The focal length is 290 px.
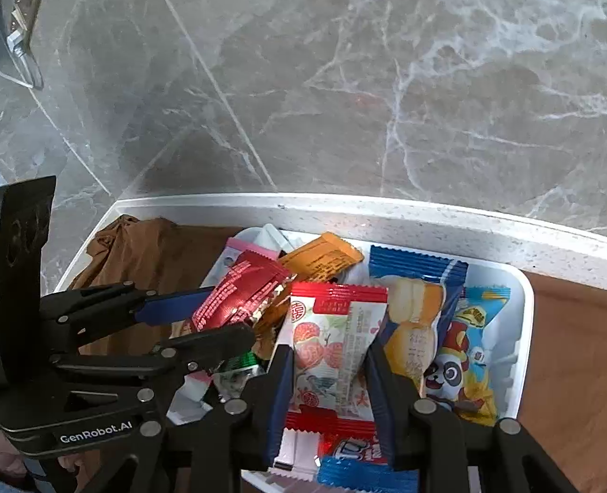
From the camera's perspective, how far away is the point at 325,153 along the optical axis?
0.199 meters

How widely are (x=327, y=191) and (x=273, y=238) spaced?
0.212 ft

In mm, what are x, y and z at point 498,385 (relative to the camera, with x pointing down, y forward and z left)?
(79, 127, -114)

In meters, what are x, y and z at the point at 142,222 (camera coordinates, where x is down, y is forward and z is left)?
(-0.047, 0.443, 0.277)

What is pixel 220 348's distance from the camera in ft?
0.440

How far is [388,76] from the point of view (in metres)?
0.131

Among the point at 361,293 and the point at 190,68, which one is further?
the point at 190,68

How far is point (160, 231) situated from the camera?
403 mm

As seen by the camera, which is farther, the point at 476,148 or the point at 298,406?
the point at 476,148

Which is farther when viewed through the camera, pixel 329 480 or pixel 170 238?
pixel 170 238

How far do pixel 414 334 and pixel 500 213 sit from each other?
10.8 cm

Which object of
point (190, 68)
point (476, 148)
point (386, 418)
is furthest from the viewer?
point (190, 68)

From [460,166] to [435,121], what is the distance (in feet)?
0.109

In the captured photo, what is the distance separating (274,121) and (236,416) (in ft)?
0.611

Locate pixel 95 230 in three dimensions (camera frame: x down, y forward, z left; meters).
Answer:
(-0.046, 0.482, 0.429)

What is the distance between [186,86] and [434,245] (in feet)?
0.754

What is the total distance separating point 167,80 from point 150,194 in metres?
0.244

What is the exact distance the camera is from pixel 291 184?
0.243 meters

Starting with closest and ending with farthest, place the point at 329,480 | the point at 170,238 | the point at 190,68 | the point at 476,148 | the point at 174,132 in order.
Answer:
1. the point at 329,480
2. the point at 476,148
3. the point at 190,68
4. the point at 174,132
5. the point at 170,238

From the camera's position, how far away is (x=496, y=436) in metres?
0.051

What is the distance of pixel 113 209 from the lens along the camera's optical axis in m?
0.511

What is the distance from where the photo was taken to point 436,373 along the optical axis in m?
0.127

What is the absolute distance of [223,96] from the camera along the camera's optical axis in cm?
19.2
